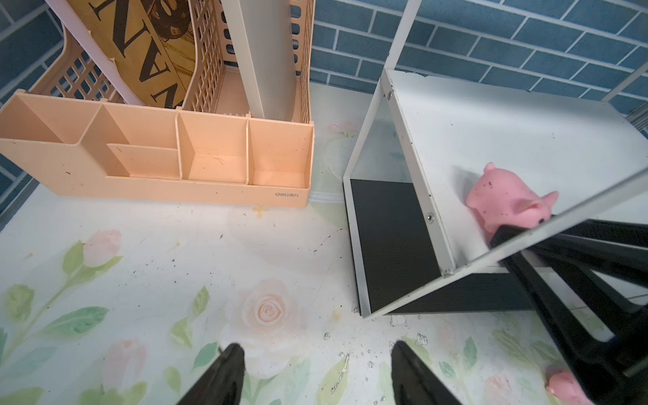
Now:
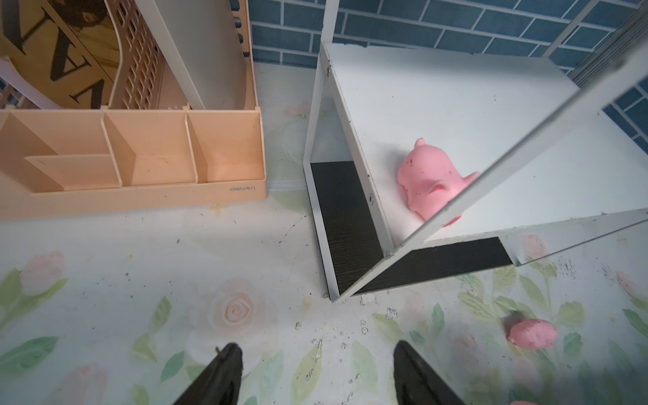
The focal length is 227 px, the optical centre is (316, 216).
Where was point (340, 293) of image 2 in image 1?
[373, 310]
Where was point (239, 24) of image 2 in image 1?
[296, 46]
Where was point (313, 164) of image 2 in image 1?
[352, 180]
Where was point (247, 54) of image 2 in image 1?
[299, 73]
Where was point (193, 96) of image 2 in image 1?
[256, 105]
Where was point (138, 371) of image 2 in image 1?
[174, 354]
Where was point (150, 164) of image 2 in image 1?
[206, 162]
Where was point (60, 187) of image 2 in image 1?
[127, 173]
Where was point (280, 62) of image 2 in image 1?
[327, 82]
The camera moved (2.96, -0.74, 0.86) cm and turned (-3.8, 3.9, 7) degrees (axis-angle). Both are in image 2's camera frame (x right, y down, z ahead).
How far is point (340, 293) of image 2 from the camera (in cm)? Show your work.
Same point in image 1: (373, 310)
Lens distortion: small, but non-square pixels can throw off triangulation
Depth by eye ≈ 27.7 cm
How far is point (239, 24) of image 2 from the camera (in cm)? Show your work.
Same point in image 1: (296, 46)
Lens distortion: small, but non-square pixels can throw off triangulation
Depth by eye ≈ 40.3 cm
